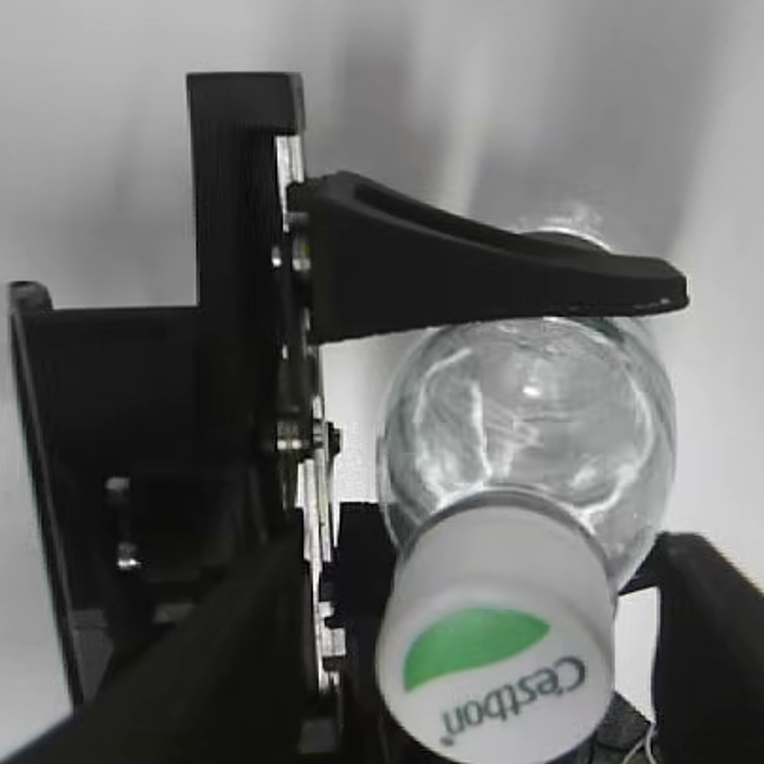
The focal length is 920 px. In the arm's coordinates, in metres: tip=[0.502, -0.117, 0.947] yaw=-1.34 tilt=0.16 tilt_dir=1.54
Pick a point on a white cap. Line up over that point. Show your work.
White cap: at (497, 627)
Where the gripper would land: (478, 612)
Offset right in the image ≈ 0.003 m
Offset up in the image ≈ 0.004 m
Image right, in the arm's axes = (cos(yaw), sin(yaw)) = (cos(-1.34), sin(-1.34)) = (0.229, -0.973)
Image up, in the arm's axes = (-sin(yaw), cos(yaw)) = (0.973, 0.229)
Move = offset right × image right + offset up × image up = 0.003 × (0.229, -0.973) + 0.004 × (0.973, 0.229) = (0.005, -0.002) m
Target = tip + move = (0.502, -0.117) + (0.005, -0.002) = (0.507, -0.119) m
Distance to move = √(0.005² + (-0.002)²) = 0.005 m
Already lined up (within 0.02 m)? 0.005 < 0.02, so yes
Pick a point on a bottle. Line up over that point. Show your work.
Bottle: at (527, 442)
Where the gripper would land: (478, 612)
Offset right in the image ≈ 0.003 m
Offset up in the image ≈ 0.007 m
Image right, in the arm's axes = (cos(yaw), sin(yaw)) = (cos(-1.34), sin(-1.34)) = (0.229, -0.973)
Image up, in the arm's axes = (-sin(yaw), cos(yaw)) = (0.973, 0.229)
Move = offset right × image right + offset up × image up = 0.003 × (0.229, -0.973) + 0.007 × (0.973, 0.229) = (0.007, -0.001) m
Target = tip + move = (0.502, -0.117) + (0.007, -0.001) = (0.509, -0.118) m
Distance to move = √(0.007² + (-0.001)²) = 0.007 m
Already lined up (within 0.02 m)? 0.007 < 0.02, so yes
